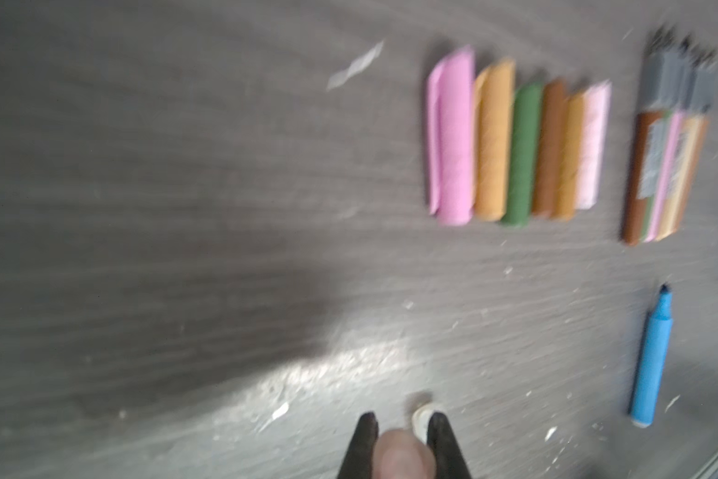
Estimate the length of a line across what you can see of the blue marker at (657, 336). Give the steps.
True size ~ 12.1 cm
Edge pixels: (639, 427), (667, 286)
Size in pixels = sqrt((667 - 639)**2 + (427 - 286)**2) = 144 px
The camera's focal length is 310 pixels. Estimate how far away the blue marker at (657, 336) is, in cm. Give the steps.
Depth = focal length * true size / size in pixels = 310 * 12.1 / 144 = 26.0 cm
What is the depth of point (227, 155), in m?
0.091
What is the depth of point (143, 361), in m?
0.090
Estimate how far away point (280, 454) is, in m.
0.117
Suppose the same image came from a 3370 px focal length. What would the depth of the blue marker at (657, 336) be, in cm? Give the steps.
Depth = focal length * true size / size in pixels = 3370 * 12.1 / 144 = 283.2 cm
